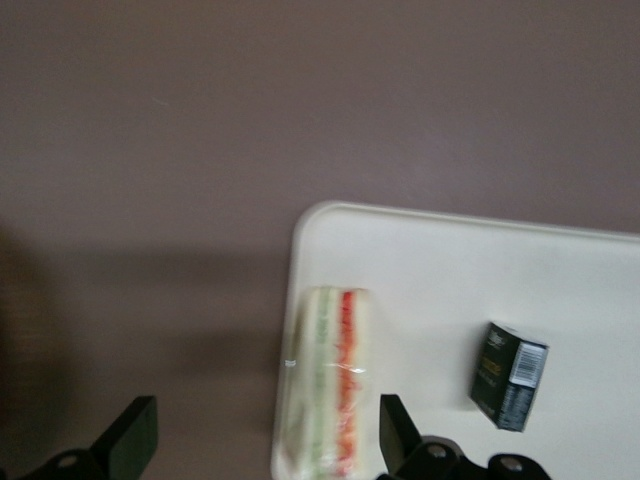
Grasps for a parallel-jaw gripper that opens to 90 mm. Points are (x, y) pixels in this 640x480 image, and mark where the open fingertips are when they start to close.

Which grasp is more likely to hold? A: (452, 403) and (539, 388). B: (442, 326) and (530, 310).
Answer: A

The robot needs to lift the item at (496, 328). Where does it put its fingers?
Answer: [[475, 416], [513, 321]]

